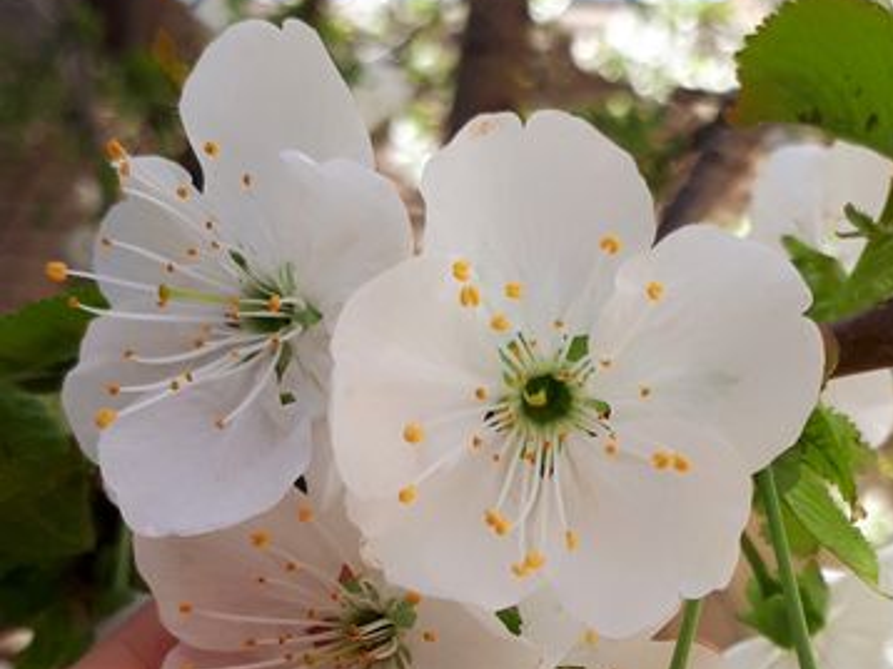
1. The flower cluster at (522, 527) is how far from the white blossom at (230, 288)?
That's roughly 2.4 centimeters.
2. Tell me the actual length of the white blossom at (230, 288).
Best guess, 2.9 centimeters.
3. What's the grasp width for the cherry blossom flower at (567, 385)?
About 2.6 centimeters across.
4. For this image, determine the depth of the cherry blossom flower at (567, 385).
About 12.9 centimeters from the camera.
